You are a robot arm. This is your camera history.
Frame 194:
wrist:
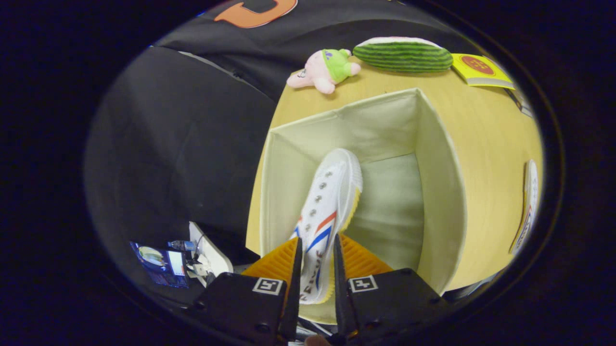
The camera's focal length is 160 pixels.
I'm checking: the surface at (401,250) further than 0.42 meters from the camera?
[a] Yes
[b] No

b

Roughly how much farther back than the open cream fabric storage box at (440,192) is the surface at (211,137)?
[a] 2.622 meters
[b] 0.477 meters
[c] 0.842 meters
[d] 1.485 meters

b

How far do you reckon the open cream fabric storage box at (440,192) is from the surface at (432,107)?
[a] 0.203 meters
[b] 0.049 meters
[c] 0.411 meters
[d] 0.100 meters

d

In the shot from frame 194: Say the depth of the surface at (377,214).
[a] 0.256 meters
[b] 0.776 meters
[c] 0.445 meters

a

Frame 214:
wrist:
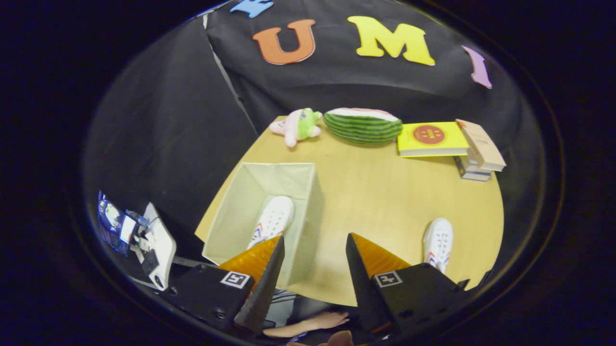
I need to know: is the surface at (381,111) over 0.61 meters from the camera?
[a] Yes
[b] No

b

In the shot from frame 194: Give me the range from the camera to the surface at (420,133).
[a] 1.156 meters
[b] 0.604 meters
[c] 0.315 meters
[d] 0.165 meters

d

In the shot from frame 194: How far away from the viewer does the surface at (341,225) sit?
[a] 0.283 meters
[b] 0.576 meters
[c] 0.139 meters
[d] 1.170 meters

c

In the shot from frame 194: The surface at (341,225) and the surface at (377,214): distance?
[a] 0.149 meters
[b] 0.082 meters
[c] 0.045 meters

a

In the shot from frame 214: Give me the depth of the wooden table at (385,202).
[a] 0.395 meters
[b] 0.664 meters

a

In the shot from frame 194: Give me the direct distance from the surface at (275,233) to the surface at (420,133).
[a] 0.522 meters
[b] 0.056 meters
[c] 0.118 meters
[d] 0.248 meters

d

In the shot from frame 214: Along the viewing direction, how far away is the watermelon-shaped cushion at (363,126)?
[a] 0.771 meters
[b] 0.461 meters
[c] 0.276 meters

b

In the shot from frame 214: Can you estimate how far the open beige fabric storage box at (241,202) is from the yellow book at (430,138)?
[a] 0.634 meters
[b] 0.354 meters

a

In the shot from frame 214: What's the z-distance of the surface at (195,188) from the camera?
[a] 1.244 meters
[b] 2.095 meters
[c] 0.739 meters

c

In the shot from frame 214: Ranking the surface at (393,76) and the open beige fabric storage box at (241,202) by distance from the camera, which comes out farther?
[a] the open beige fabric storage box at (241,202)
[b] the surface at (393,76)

b

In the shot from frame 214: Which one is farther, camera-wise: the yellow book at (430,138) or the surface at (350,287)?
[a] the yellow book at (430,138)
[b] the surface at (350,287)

a

